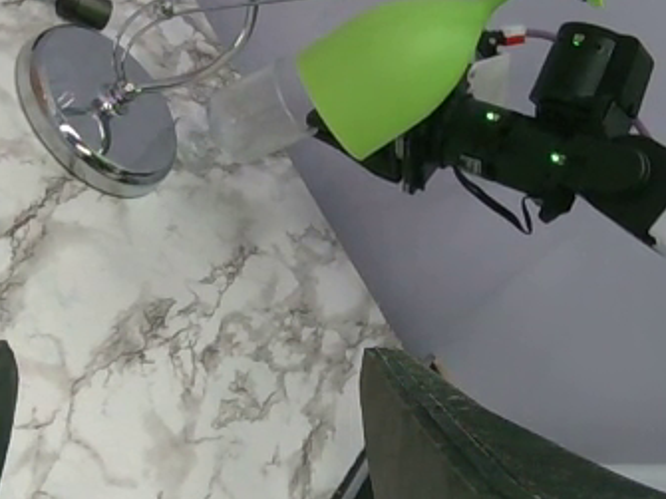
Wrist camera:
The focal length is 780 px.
| the spot at (x=513, y=30) camera range | 29.2 in. |
| the spot at (x=444, y=426)-the spot at (x=501, y=221) closer to camera | The spot at (x=444, y=426). |
| range to the spot at (x=70, y=76) | 22.4 in. |
| the spot at (x=509, y=100)/the spot at (x=283, y=134) closer to camera | The spot at (x=283, y=134). |
| Distance (the spot at (x=70, y=76), the spot at (x=444, y=426)) | 21.0 in. |
| distance camera to the spot at (x=30, y=289) | 18.7 in. |
| d(the spot at (x=283, y=134), the spot at (x=30, y=289)) | 10.4 in. |
| the spot at (x=509, y=100)–the spot at (x=513, y=30) distance | 2.7 in. |
